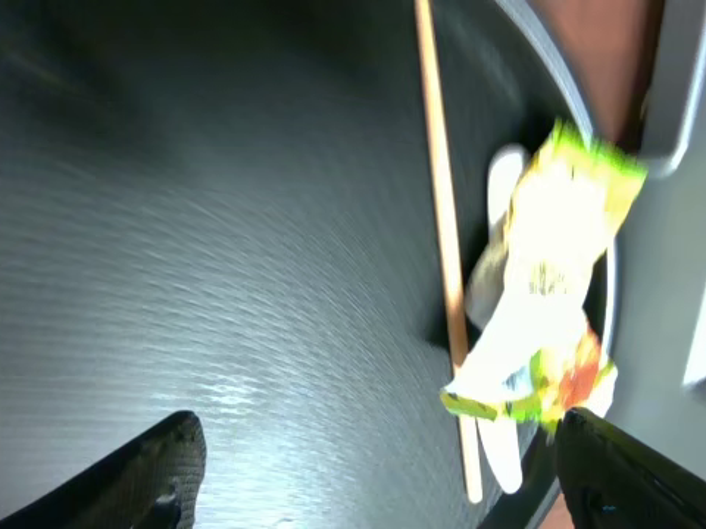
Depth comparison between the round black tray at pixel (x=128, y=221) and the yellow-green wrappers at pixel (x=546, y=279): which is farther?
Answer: The yellow-green wrappers, I'd say.
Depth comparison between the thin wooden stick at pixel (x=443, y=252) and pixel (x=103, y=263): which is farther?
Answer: The thin wooden stick at pixel (x=443, y=252), I'd say.
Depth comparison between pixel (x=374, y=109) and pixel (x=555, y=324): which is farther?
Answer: Pixel (x=555, y=324), I'd say.
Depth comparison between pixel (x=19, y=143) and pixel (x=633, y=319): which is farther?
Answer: Pixel (x=633, y=319), I'd say.
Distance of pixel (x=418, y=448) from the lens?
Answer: 9.1 inches from the camera.
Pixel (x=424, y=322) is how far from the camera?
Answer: Roughly 8.4 inches.
